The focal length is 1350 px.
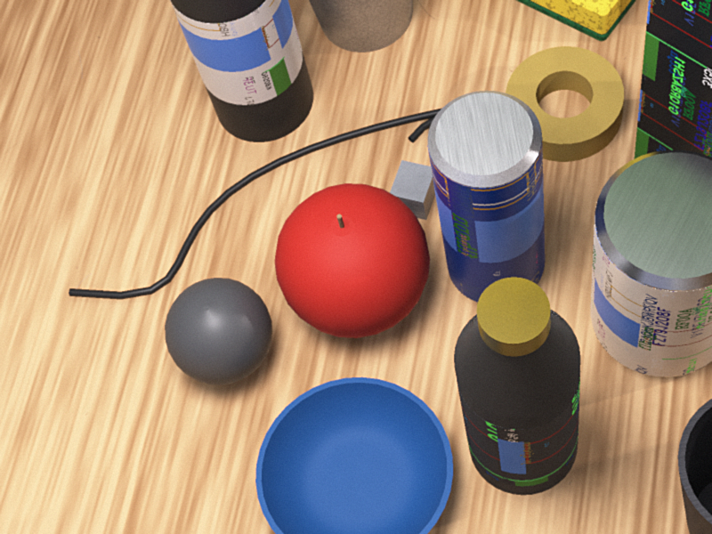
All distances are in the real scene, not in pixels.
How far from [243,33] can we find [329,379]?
18.9 centimetres

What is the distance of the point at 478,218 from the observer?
640mm

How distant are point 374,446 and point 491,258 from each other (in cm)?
11.5

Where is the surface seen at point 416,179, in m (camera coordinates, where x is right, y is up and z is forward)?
(0.033, 0.049, 0.748)

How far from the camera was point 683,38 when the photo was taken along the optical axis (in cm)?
61.7

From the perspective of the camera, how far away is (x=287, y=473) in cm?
69.1

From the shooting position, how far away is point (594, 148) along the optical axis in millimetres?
757

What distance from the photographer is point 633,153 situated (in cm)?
76.0

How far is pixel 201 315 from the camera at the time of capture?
0.69 metres

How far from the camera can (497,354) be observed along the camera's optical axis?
562 millimetres

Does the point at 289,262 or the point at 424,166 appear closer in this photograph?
the point at 289,262

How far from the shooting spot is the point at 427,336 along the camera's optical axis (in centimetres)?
72.6

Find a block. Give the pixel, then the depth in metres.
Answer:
[415,188], 0.746 metres

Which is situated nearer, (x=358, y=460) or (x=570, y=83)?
(x=358, y=460)

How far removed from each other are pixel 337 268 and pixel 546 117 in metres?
0.17

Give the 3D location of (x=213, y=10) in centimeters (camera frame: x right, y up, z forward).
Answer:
(-7.3, 13.1, 68.7)

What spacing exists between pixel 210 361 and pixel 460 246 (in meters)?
0.14

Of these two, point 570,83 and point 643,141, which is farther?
point 570,83
